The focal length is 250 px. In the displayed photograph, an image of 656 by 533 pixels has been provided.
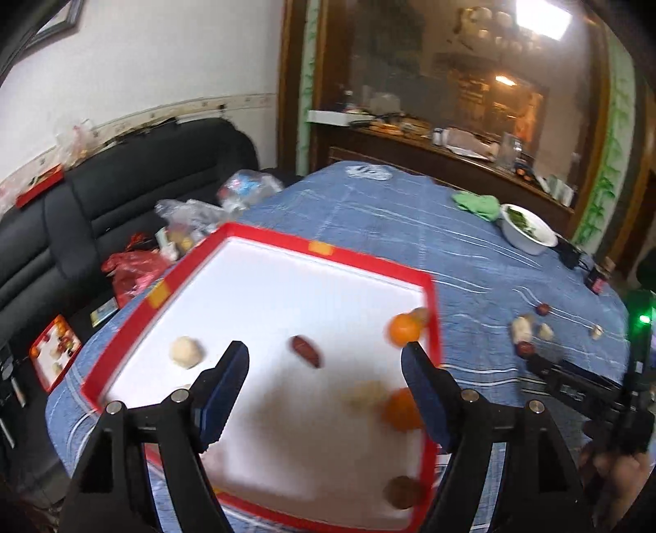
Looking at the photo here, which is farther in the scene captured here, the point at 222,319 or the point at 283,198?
the point at 283,198

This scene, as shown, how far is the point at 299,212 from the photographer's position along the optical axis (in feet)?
1.28

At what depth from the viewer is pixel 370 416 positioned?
0.522 feet

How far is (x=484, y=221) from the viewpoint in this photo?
1.521 feet

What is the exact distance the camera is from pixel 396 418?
145 mm

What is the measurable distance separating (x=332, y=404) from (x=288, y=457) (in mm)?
51

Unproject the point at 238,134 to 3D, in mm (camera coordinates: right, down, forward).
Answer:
(-399, -656, 977)

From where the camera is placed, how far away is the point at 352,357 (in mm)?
197

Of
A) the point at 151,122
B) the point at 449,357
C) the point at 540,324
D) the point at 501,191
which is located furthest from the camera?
the point at 151,122

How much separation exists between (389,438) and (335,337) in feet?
0.31

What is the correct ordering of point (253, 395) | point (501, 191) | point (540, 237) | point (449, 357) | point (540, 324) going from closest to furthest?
point (253, 395)
point (449, 357)
point (540, 324)
point (540, 237)
point (501, 191)

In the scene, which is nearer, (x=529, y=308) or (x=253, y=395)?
(x=253, y=395)

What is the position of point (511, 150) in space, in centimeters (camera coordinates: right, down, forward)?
(61.5, -41.9, 58.7)

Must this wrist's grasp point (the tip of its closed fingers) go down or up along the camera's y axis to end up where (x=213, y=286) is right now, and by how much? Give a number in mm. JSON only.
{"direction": "up", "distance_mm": 26}

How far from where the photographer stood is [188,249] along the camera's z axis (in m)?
0.68

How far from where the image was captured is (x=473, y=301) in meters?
0.27

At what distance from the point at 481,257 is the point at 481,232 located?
0.389ft

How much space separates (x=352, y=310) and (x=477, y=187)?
0.74 m

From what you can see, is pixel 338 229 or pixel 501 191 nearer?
pixel 338 229

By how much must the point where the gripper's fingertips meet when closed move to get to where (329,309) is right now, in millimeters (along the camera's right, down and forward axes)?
(4, -5, 104)

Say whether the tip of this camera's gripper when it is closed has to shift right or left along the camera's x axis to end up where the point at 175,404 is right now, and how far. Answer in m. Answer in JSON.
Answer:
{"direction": "left", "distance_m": 0.049}

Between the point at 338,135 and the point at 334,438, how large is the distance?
1.07 meters

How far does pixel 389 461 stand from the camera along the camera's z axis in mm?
134

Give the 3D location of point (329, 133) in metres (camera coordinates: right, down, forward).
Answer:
(0.020, -0.627, 0.971)

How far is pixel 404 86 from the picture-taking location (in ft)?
2.72

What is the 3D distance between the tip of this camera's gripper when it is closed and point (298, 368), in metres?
0.07

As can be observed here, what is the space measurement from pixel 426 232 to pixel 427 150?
1.742 ft
